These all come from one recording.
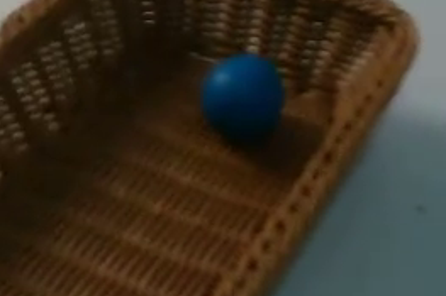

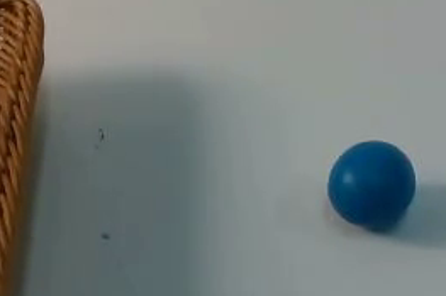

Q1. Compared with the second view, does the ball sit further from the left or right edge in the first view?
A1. right

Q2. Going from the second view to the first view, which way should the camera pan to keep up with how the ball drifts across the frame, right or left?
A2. left

